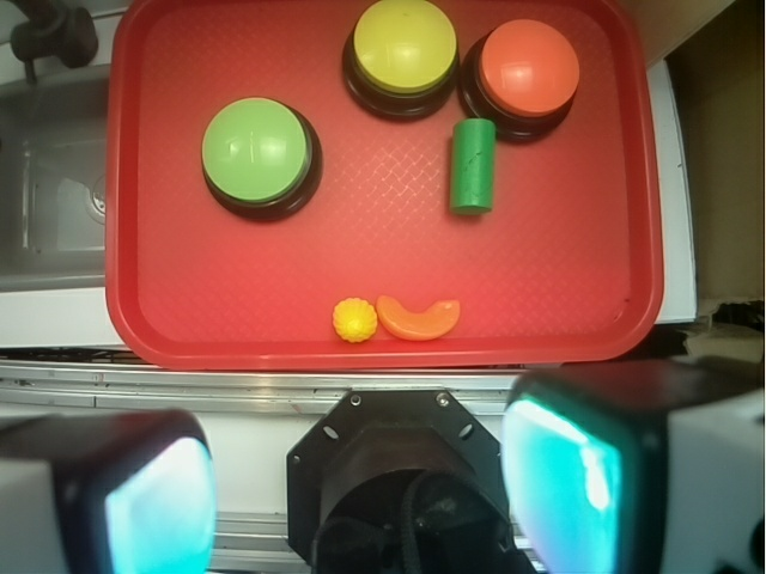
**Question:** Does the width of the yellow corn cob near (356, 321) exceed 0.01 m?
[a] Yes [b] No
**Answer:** [a]

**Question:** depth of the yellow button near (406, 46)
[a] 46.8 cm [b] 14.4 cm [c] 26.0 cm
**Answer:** [c]

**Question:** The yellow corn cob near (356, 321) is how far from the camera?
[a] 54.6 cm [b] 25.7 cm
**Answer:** [b]

